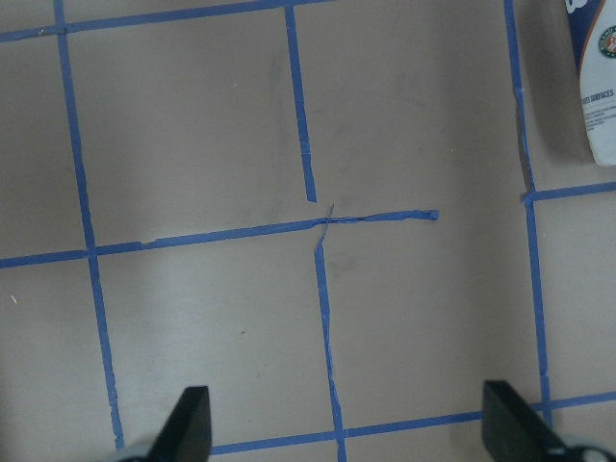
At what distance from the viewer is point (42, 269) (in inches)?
19.17

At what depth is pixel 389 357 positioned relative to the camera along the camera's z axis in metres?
0.503

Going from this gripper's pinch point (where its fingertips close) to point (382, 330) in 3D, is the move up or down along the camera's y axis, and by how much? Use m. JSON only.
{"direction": "down", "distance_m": 0.052}

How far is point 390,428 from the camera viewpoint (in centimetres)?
50.6

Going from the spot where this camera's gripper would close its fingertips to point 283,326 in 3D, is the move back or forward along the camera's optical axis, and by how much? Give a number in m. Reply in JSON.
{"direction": "forward", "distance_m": 0.338}

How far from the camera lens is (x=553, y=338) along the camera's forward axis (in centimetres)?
50.8

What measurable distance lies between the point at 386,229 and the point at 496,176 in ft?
0.445

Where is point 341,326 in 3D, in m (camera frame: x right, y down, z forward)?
(0.036, 0.105, 0.500)

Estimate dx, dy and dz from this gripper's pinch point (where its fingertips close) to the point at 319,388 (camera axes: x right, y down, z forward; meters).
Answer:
(-0.001, 0.118, 0.342)

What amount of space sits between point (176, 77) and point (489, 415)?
1.488ft

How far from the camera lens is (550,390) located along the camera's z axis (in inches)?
20.11

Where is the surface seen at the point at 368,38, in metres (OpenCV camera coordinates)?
(0.064, -0.211, 0.484)

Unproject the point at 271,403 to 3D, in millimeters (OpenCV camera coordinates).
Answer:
(-42, 193, 502)

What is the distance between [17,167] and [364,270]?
1.288 ft

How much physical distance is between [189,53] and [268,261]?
24.0 centimetres

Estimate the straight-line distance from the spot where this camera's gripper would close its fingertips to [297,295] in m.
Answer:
0.337

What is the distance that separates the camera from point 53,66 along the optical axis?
1.562 feet

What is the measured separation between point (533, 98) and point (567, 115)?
0.140ft

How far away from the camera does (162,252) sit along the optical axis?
1.607 ft

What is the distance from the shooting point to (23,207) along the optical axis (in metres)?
0.483

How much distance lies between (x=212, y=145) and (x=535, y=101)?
35.9cm

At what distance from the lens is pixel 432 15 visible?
1.592ft
